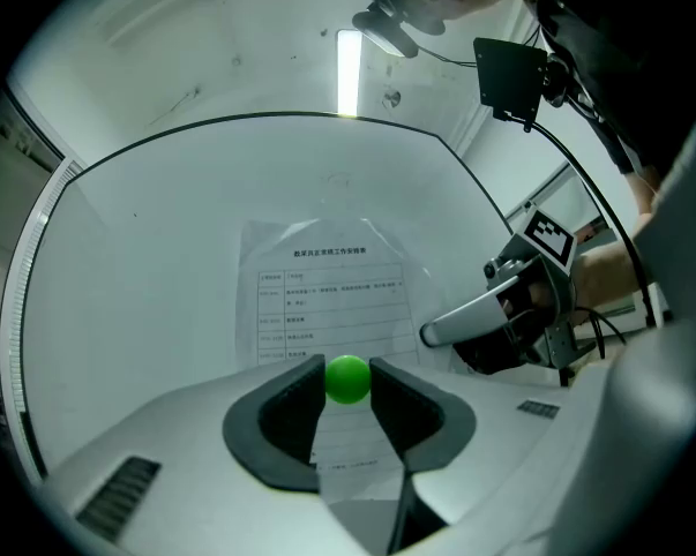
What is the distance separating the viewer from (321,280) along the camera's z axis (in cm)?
18.2

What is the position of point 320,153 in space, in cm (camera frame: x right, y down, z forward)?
(-4.7, -21.3, 25.7)

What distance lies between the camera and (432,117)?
1780 mm

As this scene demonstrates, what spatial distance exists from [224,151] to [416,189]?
1.127 ft

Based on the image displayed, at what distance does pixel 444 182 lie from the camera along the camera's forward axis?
32.0 cm

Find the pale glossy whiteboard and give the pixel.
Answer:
(151, 243)

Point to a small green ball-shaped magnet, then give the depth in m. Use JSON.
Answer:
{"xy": [346, 382], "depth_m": 0.111}

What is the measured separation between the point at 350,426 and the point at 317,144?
40.9 centimetres

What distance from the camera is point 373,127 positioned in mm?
340

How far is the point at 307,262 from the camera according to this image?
0.610 ft

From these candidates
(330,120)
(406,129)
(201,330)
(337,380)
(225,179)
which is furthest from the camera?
(406,129)

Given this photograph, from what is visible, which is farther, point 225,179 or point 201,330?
point 225,179

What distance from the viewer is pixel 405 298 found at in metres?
0.20

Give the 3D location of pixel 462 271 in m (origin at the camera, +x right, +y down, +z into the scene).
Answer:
(0.175, -0.008, 0.240)

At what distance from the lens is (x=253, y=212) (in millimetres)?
191

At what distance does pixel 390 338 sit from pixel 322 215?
0.17 m

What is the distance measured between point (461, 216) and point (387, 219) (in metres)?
0.18

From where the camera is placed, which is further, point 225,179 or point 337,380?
point 225,179

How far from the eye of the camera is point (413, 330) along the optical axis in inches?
7.43
